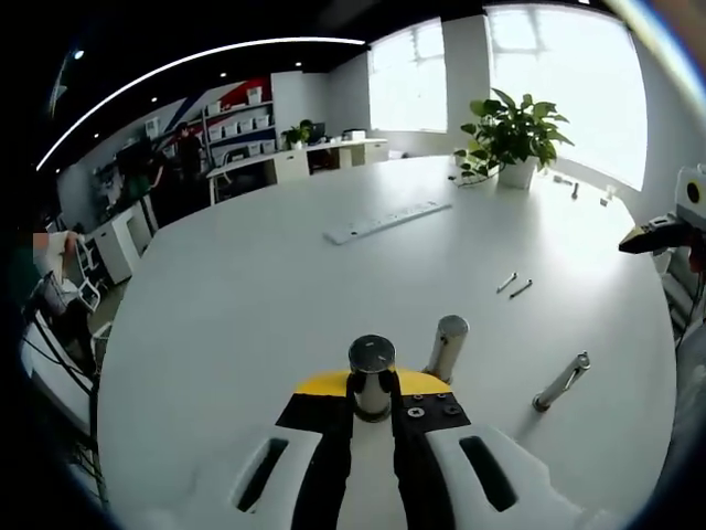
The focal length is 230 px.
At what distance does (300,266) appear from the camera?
31.8cm

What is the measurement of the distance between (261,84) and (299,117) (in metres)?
1.260

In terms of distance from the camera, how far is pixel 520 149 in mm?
552

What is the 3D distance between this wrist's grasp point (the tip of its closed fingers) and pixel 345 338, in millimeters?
101

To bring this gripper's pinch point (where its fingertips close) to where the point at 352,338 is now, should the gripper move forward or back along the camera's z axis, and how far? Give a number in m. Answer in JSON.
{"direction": "forward", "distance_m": 0.097}

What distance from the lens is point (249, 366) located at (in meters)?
0.186

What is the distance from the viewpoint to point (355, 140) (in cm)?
310.3

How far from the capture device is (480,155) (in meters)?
0.611

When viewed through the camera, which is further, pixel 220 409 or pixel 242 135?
pixel 242 135

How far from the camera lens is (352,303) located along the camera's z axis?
253mm

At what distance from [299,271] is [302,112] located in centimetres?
532.2

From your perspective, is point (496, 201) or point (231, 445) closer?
point (231, 445)

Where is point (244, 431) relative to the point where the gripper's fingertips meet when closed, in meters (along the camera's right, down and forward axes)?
(-0.100, 0.067, 0.017)

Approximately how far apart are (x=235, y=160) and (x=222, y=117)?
1.055 meters

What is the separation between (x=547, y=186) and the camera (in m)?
0.778

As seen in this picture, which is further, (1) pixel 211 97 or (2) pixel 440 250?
(1) pixel 211 97

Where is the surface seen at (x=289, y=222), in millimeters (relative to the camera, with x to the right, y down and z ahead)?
(-161, -99, 459)

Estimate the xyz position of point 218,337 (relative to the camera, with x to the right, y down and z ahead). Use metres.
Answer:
(-0.163, 0.074, 0.212)

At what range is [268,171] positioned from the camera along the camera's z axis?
8.337ft

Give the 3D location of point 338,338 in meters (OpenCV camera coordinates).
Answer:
(-0.028, 0.064, 0.214)

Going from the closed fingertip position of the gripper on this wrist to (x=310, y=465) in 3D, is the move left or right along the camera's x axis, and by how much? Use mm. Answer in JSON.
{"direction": "left", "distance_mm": 19}

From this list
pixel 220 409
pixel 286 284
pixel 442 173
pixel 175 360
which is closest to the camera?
pixel 220 409

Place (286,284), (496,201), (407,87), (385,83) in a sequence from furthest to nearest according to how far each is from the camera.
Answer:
(385,83) > (407,87) > (496,201) > (286,284)

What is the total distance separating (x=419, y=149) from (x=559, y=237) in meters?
3.111

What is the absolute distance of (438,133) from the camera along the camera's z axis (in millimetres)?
2582

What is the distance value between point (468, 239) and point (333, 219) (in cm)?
25.7

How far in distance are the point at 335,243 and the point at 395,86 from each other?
3779 millimetres
